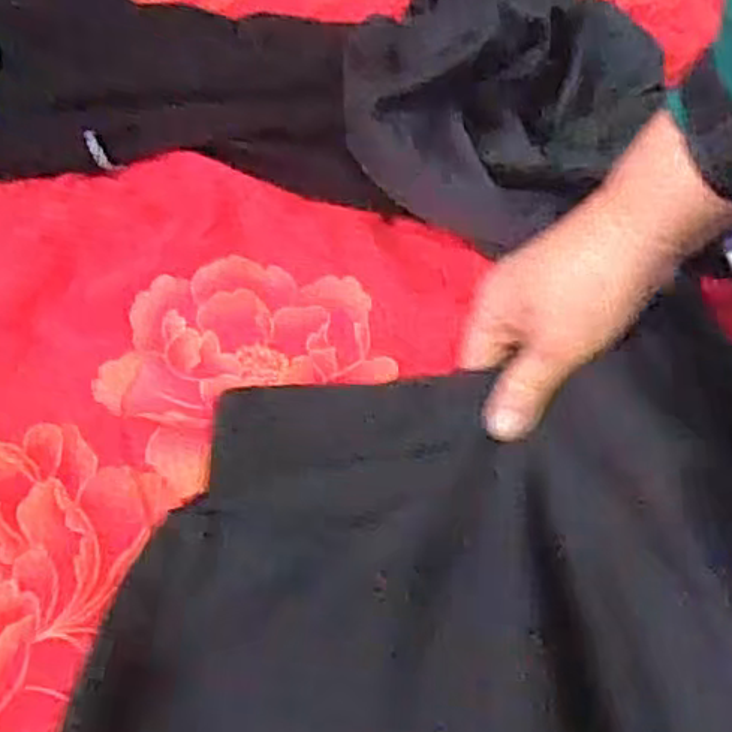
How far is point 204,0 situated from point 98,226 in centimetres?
31.6

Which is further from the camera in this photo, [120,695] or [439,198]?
[439,198]

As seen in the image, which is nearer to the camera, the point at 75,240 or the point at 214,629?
the point at 214,629

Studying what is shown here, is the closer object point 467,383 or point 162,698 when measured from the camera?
point 162,698

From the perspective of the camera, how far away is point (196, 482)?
0.535 m

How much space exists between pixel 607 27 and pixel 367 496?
1.276ft

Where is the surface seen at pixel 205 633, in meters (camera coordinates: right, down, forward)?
(-0.075, 0.125, 0.462)

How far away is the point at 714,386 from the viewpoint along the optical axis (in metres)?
0.537

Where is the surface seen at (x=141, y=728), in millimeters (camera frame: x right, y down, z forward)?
(-97, 156, 431)

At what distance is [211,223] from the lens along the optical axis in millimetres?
642

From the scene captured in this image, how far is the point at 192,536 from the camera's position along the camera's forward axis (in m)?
0.488

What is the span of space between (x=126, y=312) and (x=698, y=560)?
370 millimetres

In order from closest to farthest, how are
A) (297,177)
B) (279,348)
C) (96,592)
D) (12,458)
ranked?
(96,592) → (12,458) → (279,348) → (297,177)

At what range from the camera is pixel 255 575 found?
1.576 ft

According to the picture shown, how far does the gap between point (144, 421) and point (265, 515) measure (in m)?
0.107

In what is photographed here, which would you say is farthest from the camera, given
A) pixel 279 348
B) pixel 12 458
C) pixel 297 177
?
pixel 297 177

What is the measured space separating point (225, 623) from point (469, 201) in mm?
294

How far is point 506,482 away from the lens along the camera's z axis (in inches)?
18.65

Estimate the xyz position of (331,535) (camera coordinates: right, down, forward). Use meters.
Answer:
(-0.017, 0.085, 0.491)

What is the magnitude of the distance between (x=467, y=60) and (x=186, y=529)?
343 mm

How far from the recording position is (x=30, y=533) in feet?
1.696

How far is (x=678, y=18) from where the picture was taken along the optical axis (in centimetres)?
80.3

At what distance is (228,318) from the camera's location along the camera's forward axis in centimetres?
60.2
